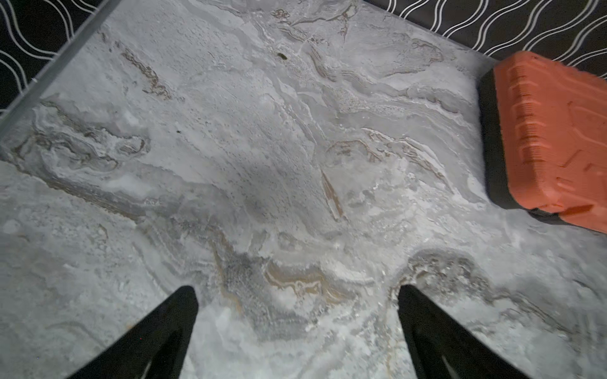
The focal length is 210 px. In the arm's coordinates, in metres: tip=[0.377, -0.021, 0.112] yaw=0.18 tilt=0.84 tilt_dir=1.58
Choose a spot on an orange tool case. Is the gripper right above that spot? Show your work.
Orange tool case: pixel (542, 101)
Spot straight below the gripper: (278, 282)
Gap right in the picture ≈ 0.291 m
Gap up in the picture ≈ 0.174 m
Picture right, in the arm's axes = (cos(yaw), sin(yaw)) = (cos(0.18), sin(0.18)) = (0.984, 0.179)
Picture up, in the arm's axes = (-sin(yaw), cos(yaw)) = (-0.179, 0.984)
Move = gap right × picture right + gap up × picture up = 0.291 × (0.984, 0.179) + 0.174 × (-0.179, 0.984) = (0.255, 0.223) m
Target = tip + move = (0.377, -0.021) + (0.255, 0.223) = (0.632, 0.202) m
Distance to move = √(0.255² + 0.223²) = 0.339 m
Lined up (within 0.02 m)? 0.339 ≥ 0.02, so no
